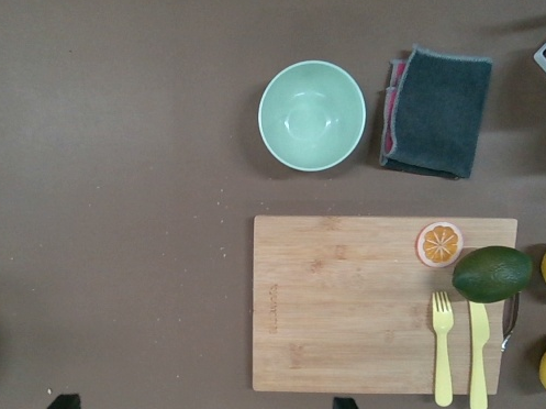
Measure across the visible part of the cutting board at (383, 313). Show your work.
Physical size ≈ 23.7 cm
Opposite edges: (383, 393), (384, 217)
Apparent size = √((384 - 383)² + (393 - 217)²) = 176 px
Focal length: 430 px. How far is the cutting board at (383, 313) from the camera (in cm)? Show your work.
Depth = focal length · physical size / apparent size = 430 · 23.7 / 176 = 57.9 cm
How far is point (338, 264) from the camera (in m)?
0.542
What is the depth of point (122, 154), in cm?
54.5
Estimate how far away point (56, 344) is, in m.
0.594
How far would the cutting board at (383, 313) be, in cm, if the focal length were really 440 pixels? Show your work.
Depth = focal length · physical size / apparent size = 440 · 23.7 / 176 = 59.2 cm
